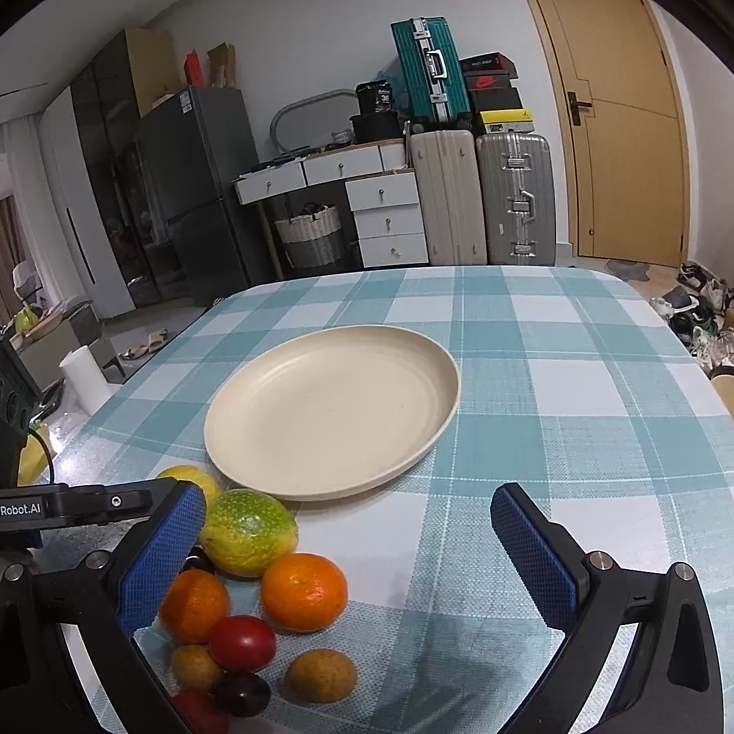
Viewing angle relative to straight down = 58°
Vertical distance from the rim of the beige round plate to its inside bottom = 0.023 m
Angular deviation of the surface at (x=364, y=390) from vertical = 89°
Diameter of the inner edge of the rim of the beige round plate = 0.191 m
